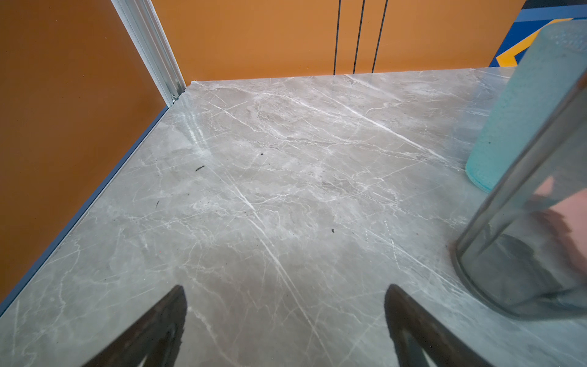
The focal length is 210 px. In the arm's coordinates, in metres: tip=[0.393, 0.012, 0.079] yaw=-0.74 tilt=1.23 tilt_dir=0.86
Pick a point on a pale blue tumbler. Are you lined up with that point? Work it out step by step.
Pale blue tumbler: pixel (506, 129)
Going straight down, the gripper lands at: (293, 327)
Offset right in the picture ≈ 0.178 m
Offset up in the picture ≈ 0.114 m
Picture right, in the arm's axes = (cos(yaw), sin(yaw)) = (cos(-0.74), sin(-0.74)) = (0.738, -0.674)
Picture up, in the arm's axes = (-sin(yaw), cos(yaw)) = (0.674, 0.738)
Move = offset right × picture right + offset up × picture up = 0.178 × (0.738, -0.674) + 0.114 × (0.674, 0.738) = (0.208, -0.036) m
Goal = tip + move = (0.393, 0.012) + (0.208, -0.036) = (0.601, -0.024) m
Length of the move = √(0.208² + (-0.036)²) = 0.211 m
Lined up (within 0.02 m)? 0.211 ≥ 0.02, so no
